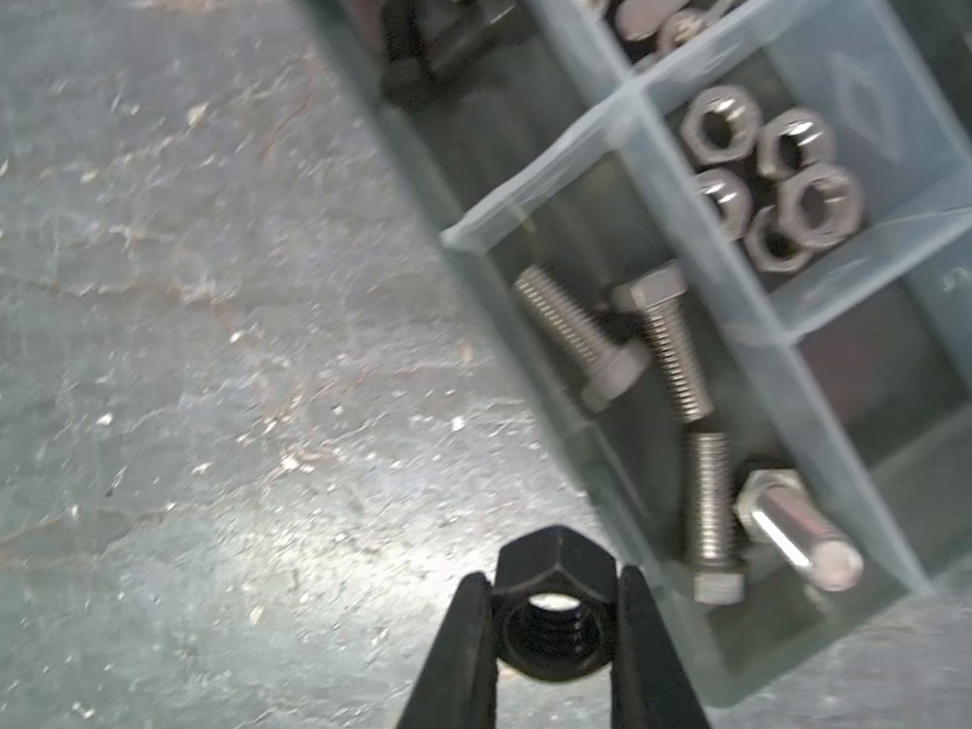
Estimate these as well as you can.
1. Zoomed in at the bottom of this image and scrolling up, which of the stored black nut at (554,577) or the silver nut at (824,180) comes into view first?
the stored black nut
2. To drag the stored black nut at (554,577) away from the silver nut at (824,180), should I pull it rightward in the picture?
no
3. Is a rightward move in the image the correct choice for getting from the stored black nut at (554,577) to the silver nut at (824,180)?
yes
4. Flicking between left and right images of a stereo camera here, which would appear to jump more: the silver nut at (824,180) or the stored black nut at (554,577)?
the stored black nut
